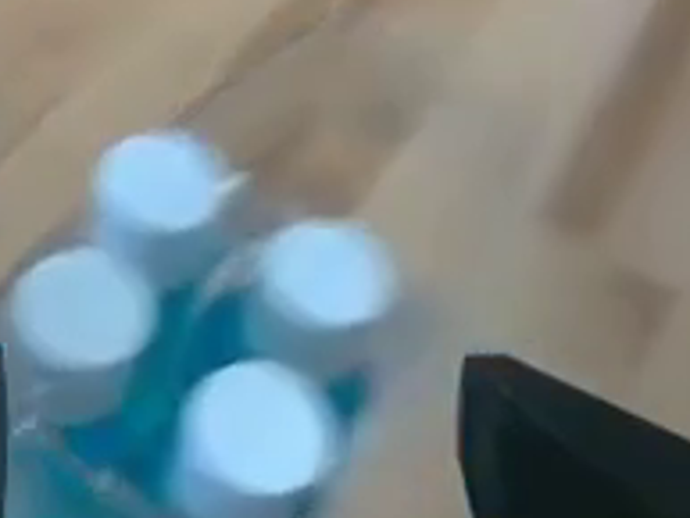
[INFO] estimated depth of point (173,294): 19.6 cm
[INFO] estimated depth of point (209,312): 19.8 cm
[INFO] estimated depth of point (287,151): 34.3 cm
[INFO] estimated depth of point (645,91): 40.5 cm
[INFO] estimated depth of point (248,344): 20.0 cm
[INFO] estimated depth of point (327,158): 34.7 cm
